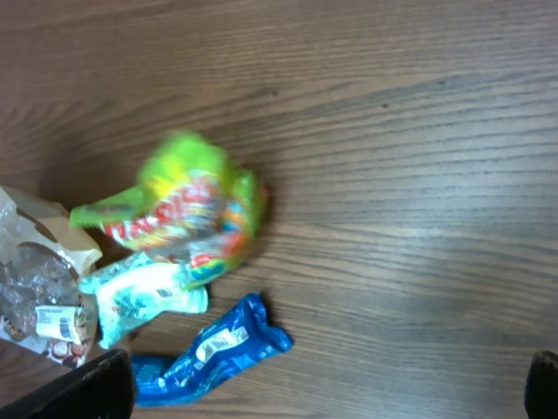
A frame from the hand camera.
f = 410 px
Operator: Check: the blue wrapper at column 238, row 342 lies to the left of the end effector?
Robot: yes
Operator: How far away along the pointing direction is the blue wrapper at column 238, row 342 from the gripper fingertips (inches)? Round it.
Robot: 8 inches
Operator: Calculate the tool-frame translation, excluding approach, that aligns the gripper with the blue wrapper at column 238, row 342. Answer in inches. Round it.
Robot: left: 3 inches and down: 6 inches
